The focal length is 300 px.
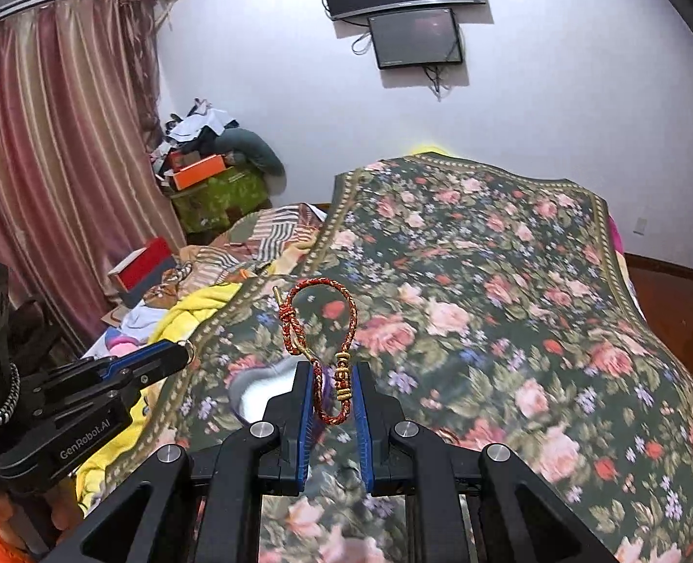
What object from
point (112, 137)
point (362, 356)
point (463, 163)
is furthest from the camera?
point (112, 137)

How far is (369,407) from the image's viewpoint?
0.289 ft

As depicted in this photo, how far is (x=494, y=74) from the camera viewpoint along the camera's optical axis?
3.310ft

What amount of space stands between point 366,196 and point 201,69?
5.673ft

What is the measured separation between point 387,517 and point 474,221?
1.928ft

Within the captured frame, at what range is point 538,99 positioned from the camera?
98.6 cm

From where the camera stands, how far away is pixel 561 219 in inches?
22.87

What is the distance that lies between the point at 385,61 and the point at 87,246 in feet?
5.982

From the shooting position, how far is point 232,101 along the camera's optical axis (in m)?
1.549

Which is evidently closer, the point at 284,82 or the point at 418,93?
the point at 418,93

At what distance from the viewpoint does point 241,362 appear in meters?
0.330

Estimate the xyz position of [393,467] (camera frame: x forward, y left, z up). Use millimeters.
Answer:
(67, -13, -48)

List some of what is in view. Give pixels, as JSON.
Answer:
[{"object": "wall-mounted screen", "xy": [415, 37]}]

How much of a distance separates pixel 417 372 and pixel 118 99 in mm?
2153

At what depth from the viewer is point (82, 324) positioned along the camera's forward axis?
1.169m

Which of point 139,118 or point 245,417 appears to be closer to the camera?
point 245,417

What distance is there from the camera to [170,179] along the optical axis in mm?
1448

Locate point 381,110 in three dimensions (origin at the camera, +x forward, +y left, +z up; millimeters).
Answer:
(1338, -186, 865)
